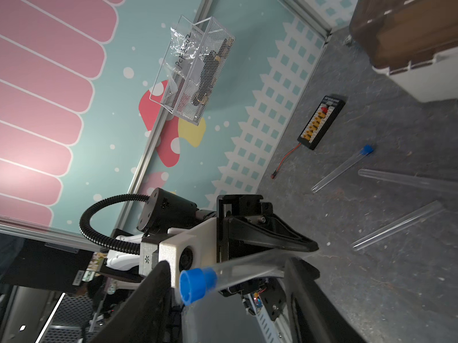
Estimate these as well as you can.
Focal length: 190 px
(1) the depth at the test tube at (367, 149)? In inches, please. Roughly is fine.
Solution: 16in
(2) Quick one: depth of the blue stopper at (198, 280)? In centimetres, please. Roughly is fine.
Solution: 11cm
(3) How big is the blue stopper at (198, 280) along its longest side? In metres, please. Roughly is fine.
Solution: 0.02m
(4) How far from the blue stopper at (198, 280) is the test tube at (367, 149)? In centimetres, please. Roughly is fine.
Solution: 44cm
